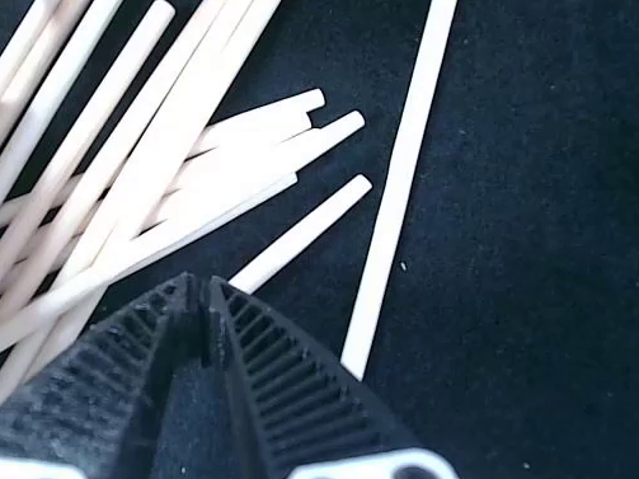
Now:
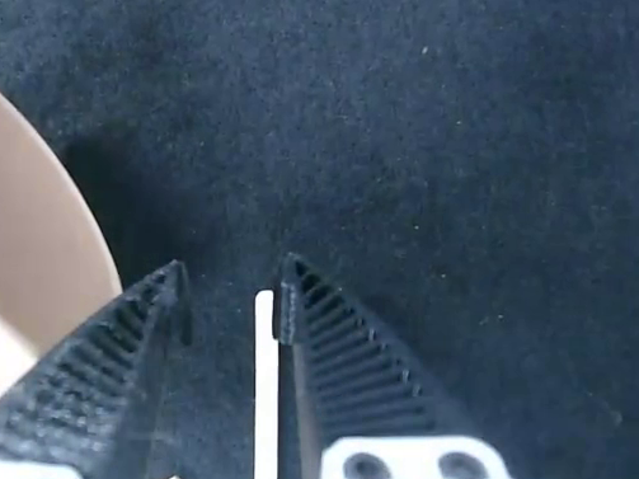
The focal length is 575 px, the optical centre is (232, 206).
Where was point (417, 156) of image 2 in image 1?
out of view
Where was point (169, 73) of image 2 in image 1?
out of view
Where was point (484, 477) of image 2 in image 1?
on the gripper
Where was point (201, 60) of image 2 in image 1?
out of view
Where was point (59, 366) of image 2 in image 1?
on the gripper
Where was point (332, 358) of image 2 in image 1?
on the gripper
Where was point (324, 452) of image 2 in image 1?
on the gripper
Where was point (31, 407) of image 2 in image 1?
on the gripper
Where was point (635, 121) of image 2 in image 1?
out of view
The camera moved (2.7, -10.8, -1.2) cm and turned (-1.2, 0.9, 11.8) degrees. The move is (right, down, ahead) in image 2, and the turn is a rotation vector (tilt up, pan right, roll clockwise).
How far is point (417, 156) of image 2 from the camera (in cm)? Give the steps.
Same point in image 1: out of view, so can't triangulate
Estimated depth ≈ 15.2 cm
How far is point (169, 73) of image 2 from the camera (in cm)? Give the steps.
Same point in image 1: out of view, so can't triangulate
Estimated depth ≈ 15.7 cm
